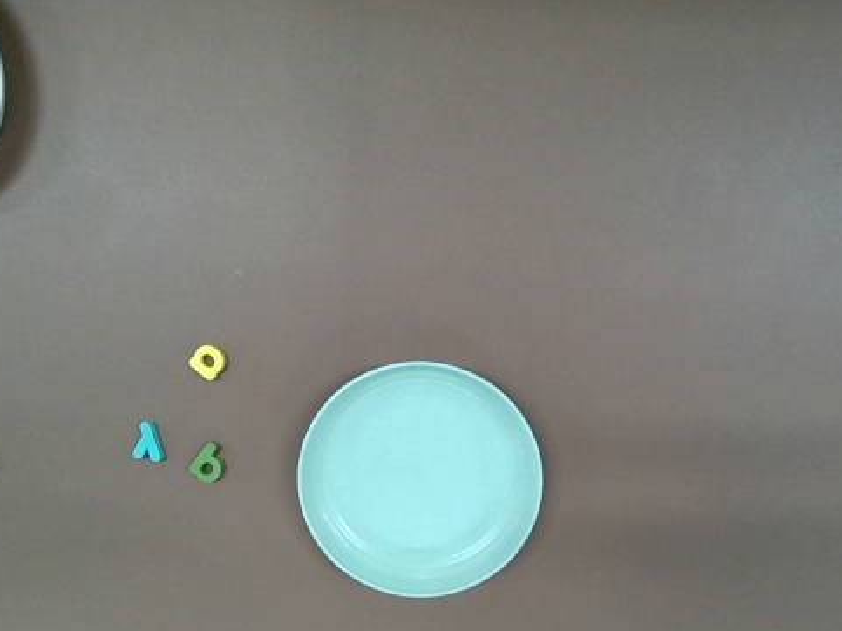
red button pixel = no red button visible
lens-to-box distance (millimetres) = box not found
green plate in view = yep
